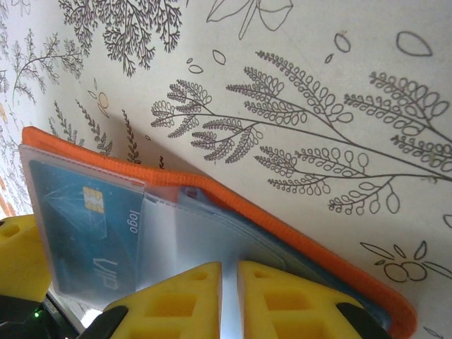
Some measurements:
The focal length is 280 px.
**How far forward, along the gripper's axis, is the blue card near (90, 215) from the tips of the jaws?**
2.4 centimeters.

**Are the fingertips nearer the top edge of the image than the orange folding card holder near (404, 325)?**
Yes.

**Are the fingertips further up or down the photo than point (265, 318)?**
Up.

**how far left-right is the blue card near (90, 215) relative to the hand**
Left by 5.7 centimeters.

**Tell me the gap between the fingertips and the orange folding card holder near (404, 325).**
5.0 centimeters.

